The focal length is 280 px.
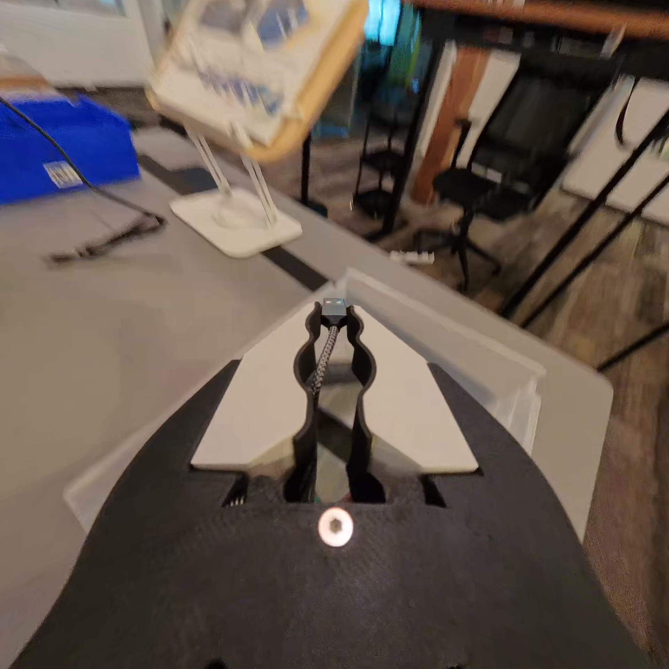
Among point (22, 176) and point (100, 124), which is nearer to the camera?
point (22, 176)

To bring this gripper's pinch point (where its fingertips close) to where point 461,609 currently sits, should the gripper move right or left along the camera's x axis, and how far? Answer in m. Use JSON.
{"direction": "right", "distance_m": 0.018}

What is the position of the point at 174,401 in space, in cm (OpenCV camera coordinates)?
(-16.8, 7.0, 29.4)

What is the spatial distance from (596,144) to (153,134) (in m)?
4.214

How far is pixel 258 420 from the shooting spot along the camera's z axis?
0.242 feet

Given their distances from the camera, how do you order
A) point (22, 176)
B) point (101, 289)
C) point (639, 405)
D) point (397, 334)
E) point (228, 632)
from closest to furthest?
point (228, 632), point (397, 334), point (101, 289), point (22, 176), point (639, 405)

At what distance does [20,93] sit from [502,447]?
86.51 inches

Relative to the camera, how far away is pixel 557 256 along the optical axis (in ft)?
4.940

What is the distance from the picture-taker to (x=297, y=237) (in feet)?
1.755

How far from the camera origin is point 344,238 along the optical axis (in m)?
0.556

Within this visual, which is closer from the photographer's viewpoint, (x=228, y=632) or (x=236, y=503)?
(x=228, y=632)

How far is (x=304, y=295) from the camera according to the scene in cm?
42.9

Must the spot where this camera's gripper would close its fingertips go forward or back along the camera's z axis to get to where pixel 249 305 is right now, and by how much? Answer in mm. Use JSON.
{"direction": "forward", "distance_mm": 249}

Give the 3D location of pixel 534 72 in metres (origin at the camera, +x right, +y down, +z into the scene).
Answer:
(1.034, -1.353, 1.452)

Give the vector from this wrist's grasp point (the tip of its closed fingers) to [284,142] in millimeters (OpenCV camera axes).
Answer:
(-63, -226, 200)

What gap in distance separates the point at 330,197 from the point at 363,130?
2.367 metres

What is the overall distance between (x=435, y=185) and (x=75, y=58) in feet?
16.736

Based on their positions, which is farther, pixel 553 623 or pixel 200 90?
pixel 200 90

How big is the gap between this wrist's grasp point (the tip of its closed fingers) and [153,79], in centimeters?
58.5

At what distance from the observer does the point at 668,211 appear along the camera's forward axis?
115.56 inches

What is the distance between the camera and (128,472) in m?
0.062

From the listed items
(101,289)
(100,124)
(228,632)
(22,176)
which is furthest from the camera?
(100,124)

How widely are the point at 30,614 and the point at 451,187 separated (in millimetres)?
1890

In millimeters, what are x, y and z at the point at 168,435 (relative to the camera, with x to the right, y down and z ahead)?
(-41, 25, 70)

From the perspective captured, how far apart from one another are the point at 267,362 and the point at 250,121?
1.325 feet

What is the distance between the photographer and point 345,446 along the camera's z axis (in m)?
0.280

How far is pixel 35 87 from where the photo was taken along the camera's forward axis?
4.448 feet
